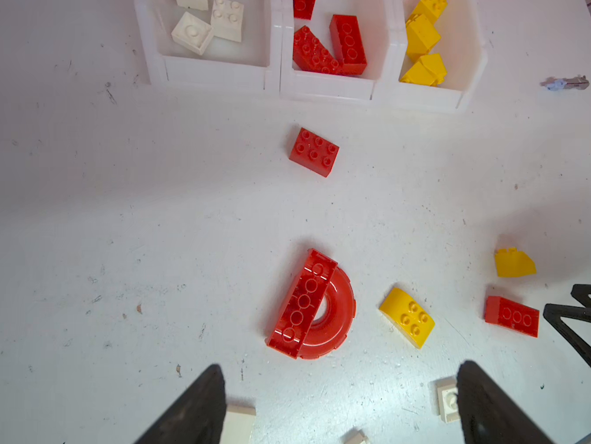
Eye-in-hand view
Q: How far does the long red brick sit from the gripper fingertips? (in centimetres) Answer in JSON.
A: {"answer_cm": 35}
